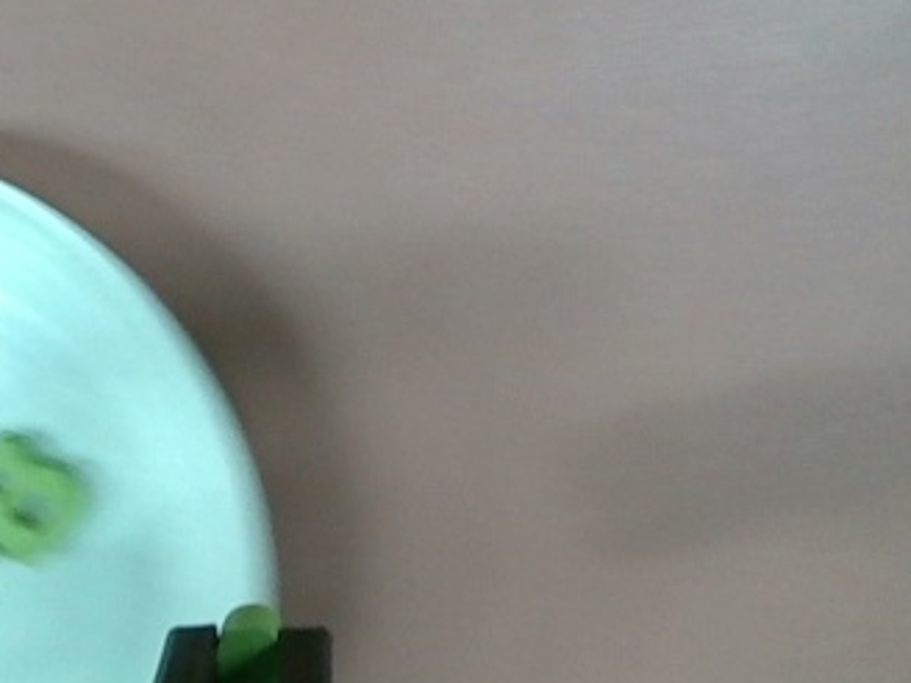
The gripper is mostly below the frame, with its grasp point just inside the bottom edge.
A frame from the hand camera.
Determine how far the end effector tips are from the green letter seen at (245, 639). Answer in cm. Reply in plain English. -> Distance from the fingertips to the green letter seen at (245, 639): 1.7 cm.
